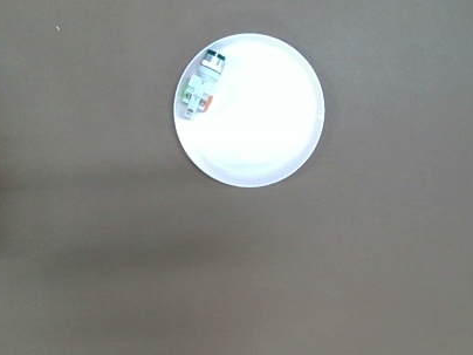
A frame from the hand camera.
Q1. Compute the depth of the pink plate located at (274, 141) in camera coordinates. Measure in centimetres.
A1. 57

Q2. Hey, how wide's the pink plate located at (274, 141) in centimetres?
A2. 18

